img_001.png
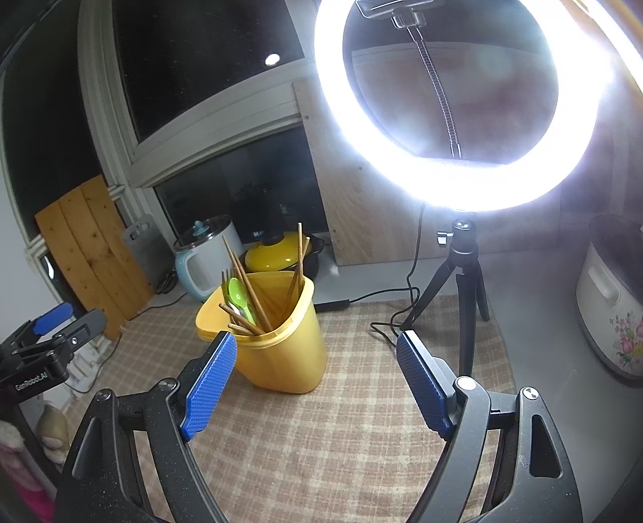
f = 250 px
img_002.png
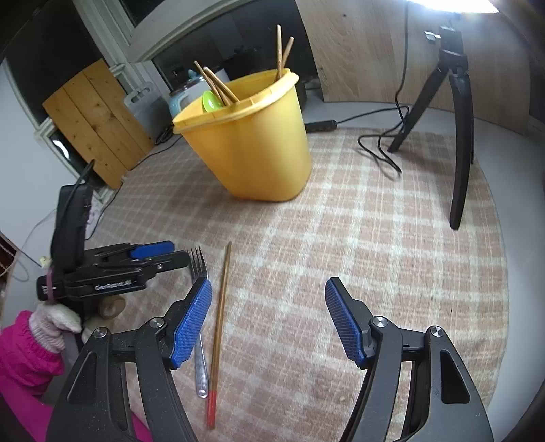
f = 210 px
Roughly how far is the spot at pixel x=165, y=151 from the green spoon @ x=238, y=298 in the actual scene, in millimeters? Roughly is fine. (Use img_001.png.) 525 millimetres
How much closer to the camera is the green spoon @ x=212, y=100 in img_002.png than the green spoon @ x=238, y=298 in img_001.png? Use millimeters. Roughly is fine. 88 millimetres
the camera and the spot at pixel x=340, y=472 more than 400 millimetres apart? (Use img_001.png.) no
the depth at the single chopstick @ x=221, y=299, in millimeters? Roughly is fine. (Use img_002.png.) 213 millimetres
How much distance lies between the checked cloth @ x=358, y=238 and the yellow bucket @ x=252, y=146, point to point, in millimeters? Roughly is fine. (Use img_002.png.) 141 millimetres
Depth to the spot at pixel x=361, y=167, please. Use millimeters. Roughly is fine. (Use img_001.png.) 440 millimetres
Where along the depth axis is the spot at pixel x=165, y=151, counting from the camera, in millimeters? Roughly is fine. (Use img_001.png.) 542 millimetres
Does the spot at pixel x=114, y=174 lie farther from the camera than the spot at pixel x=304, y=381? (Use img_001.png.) yes
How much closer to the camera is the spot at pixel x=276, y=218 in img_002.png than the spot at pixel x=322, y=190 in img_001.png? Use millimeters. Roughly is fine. 226 millimetres
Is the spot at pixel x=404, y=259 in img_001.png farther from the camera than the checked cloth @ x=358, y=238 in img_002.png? yes
